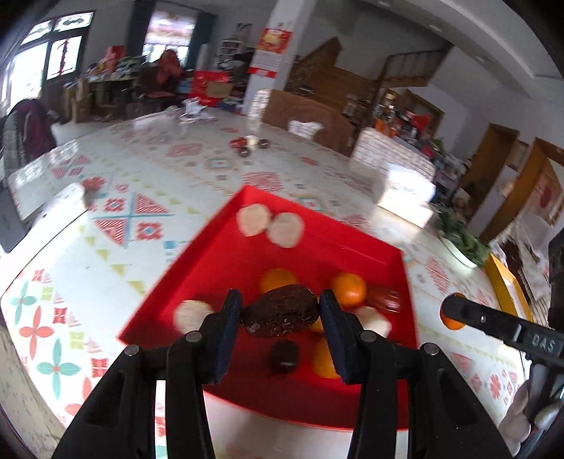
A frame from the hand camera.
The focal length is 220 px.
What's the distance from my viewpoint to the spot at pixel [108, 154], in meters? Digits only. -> 0.301
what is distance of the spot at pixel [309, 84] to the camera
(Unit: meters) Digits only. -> 3.208
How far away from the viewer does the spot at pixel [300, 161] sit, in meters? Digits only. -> 0.500
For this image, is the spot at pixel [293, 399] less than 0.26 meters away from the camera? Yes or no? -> yes
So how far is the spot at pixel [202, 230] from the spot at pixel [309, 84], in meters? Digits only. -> 4.148
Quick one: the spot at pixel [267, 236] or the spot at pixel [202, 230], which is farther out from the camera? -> spot at pixel [267, 236]
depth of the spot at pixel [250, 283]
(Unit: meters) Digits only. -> 0.204
